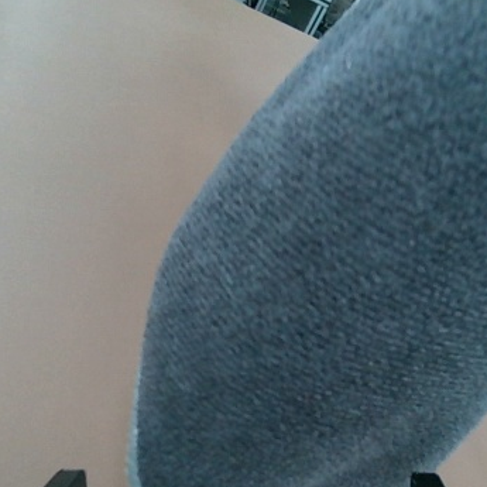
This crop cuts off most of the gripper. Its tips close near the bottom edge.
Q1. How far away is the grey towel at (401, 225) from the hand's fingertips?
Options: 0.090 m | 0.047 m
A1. 0.090 m

